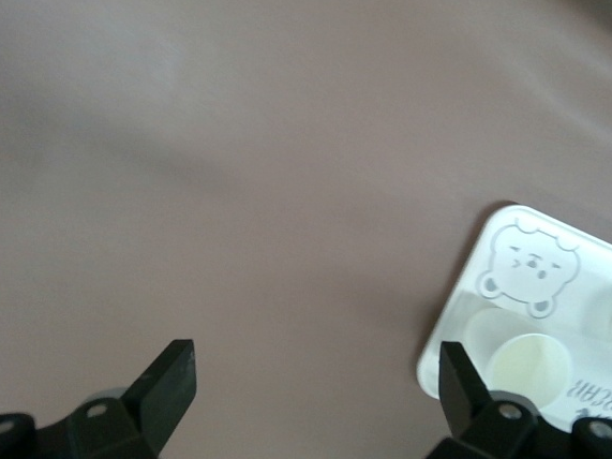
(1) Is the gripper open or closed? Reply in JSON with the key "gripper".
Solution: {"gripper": "open"}
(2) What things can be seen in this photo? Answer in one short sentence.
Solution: There are two black gripper fingers, a white tray with a bear drawing, and a pale round cup, all over a plain greyish-brown surface.
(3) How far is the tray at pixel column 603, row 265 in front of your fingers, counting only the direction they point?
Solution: Around 27.4 centimetres forward.
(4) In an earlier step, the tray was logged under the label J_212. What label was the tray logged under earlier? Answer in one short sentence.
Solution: The tray was logged under the label J_212.
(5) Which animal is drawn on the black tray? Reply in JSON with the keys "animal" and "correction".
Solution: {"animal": "bear", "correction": "the tray is white, not black"}
